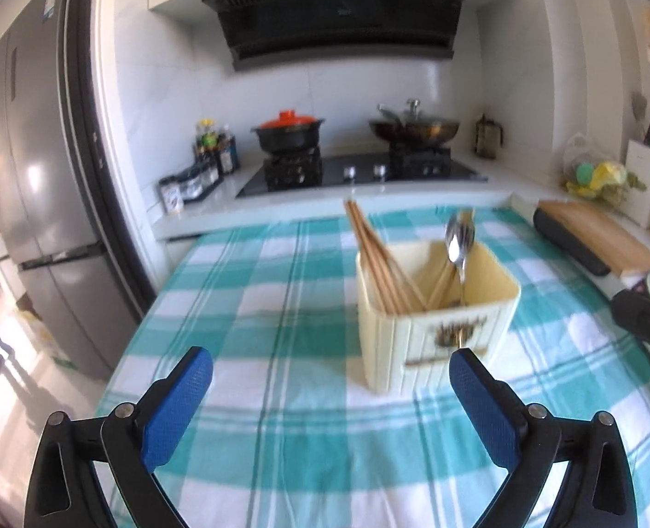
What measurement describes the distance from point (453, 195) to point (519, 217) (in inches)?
7.95

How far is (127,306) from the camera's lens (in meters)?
0.791

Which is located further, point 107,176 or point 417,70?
point 417,70

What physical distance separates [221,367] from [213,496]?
0.182 m

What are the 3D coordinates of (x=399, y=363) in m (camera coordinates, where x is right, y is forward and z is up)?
(0.073, 0.260, -0.097)

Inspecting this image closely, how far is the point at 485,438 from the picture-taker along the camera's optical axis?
0.070m

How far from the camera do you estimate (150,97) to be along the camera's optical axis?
65.3 cm

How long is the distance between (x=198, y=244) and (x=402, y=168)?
25.98 inches

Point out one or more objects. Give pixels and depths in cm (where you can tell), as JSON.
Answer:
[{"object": "cream ribbed utensil holder", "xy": [428, 327], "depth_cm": 23.3}, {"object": "wooden cutting board", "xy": [598, 234]}, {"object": "teal checked tablecloth", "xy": [262, 332], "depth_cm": 40.4}]

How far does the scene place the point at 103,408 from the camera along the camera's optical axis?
279 millimetres

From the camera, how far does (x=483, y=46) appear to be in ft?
2.739

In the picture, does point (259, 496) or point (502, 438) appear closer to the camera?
point (502, 438)

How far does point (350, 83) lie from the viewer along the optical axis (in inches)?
39.78

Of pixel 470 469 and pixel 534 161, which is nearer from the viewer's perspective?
pixel 470 469

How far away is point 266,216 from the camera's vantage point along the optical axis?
706 millimetres

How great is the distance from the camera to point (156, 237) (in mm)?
731

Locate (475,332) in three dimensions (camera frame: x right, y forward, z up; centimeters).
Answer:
(14.5, 24.1, -6.5)

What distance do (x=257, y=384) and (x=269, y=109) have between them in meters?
1.103
